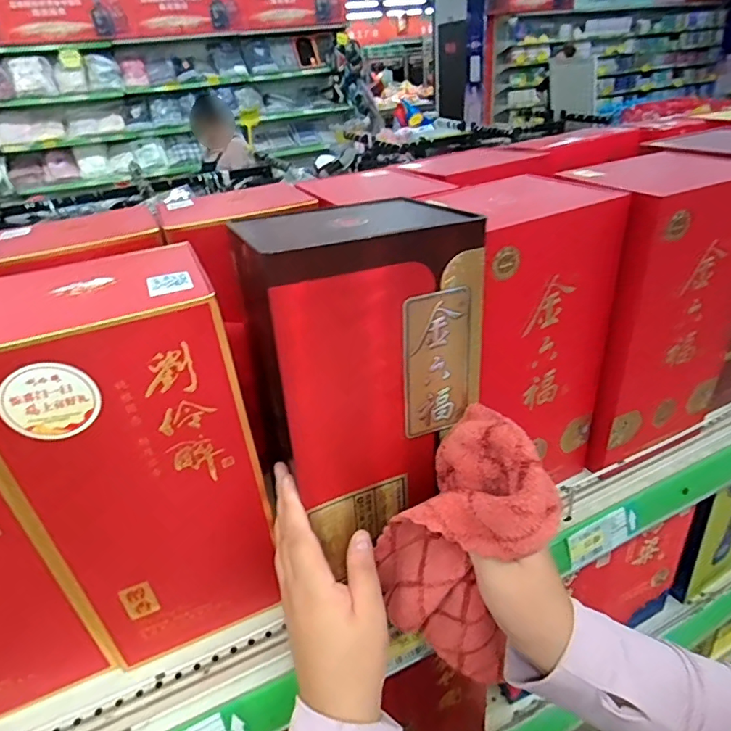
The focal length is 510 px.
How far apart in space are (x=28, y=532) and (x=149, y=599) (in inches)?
4.13

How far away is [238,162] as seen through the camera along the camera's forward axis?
268.2cm

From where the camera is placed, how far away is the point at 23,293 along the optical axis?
12.90 inches

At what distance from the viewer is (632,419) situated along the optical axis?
51.4cm

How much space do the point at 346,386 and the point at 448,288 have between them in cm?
9.6

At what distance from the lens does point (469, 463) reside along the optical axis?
1.158 feet

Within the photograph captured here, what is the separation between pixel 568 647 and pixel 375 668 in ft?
0.438

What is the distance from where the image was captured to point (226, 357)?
32.8 centimetres

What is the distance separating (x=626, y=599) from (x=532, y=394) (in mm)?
453

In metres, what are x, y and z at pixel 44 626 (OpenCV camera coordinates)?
(-0.236, 0.192, 0.373)

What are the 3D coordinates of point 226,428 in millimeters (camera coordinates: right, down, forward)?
(-96, 44, 348)

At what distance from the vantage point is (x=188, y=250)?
1.246 feet

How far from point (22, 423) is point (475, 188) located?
397mm

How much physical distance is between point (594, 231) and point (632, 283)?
78 millimetres

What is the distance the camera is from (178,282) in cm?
32.2

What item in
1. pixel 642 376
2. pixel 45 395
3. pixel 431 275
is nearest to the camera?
pixel 45 395

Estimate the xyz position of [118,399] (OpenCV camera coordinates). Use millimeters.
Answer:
(-149, 21, 306)

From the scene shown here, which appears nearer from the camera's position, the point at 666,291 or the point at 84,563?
the point at 84,563

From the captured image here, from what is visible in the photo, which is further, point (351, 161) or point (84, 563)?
point (351, 161)

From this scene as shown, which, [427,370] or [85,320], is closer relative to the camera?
[85,320]

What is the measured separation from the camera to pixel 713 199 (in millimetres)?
408

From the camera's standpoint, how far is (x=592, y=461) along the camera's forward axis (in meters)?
0.553

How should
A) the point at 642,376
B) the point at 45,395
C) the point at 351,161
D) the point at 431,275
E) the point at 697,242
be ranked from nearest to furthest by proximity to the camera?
the point at 45,395, the point at 431,275, the point at 697,242, the point at 642,376, the point at 351,161
